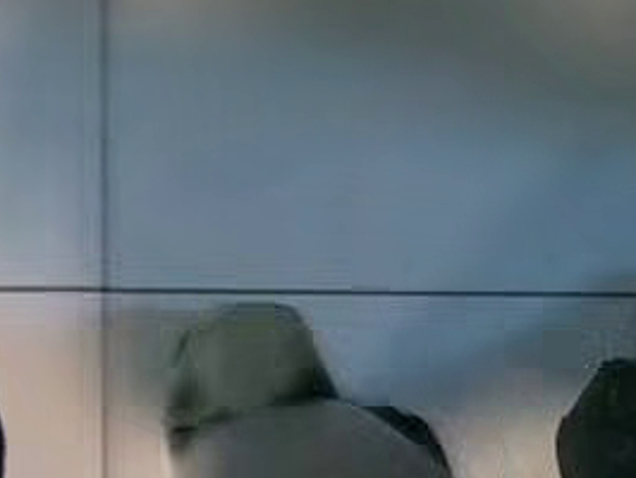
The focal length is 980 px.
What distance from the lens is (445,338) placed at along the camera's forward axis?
0.60 meters

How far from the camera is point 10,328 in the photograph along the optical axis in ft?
1.82

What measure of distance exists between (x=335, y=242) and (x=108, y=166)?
14.3cm

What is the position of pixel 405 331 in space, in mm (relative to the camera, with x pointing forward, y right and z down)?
(598, 54, 57)

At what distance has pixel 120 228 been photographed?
1.888 feet

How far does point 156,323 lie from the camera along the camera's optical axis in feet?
1.88

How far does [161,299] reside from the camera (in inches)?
22.64

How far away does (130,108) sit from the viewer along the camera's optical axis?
0.58m

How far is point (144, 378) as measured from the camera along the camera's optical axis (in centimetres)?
56.9

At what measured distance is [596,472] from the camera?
0.10m

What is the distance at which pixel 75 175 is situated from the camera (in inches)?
22.10

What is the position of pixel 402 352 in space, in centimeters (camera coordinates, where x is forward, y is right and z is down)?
(59.7, 5.2, 7.0)

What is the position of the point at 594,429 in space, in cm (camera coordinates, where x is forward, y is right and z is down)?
(10.1, 2.8, 2.0)
